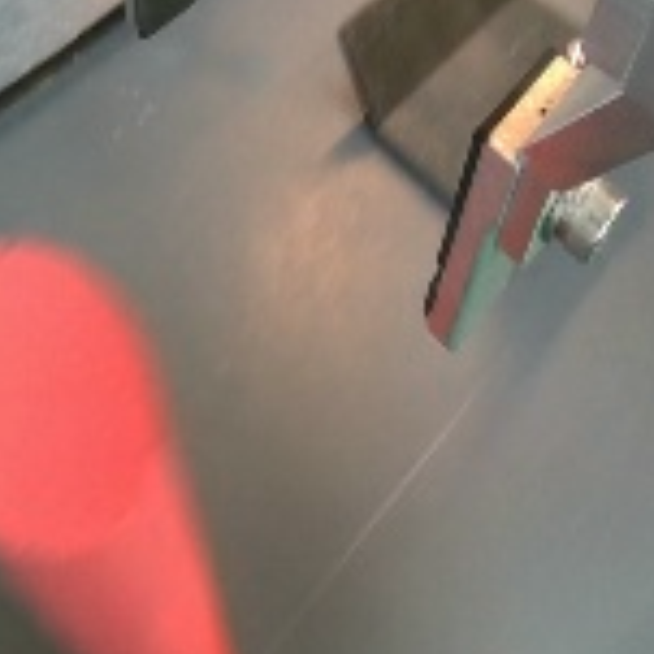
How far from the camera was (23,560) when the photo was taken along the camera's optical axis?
3.78 inches

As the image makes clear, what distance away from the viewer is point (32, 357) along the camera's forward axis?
0.109 meters

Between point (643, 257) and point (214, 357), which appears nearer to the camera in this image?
point (214, 357)

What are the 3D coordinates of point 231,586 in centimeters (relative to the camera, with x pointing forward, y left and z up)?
(24.6, 3.5, -7.0)

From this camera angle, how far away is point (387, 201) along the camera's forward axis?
1.057ft

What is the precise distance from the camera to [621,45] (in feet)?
0.309

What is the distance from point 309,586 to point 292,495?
2.6 centimetres

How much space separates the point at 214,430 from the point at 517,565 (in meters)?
0.118

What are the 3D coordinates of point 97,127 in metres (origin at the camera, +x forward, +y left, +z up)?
(0.337, 0.119, 0.077)

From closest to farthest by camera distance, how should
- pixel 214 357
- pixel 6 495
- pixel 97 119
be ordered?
pixel 6 495
pixel 214 357
pixel 97 119

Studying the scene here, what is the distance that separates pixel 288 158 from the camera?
332mm

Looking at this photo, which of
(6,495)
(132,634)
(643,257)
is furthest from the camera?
(643,257)

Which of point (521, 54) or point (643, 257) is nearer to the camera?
point (643, 257)

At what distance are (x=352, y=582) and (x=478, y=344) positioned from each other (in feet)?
0.306

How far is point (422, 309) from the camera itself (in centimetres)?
29.8

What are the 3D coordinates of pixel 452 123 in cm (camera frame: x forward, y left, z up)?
(33.5, -6.1, 7.5)

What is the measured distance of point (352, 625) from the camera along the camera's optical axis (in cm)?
24.3

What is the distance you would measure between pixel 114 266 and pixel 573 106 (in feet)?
0.792

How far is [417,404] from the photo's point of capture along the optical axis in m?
0.279

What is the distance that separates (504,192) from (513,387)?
7.20 inches

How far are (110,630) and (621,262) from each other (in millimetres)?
262

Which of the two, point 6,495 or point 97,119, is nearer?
point 6,495

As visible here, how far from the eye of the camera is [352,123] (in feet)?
1.125
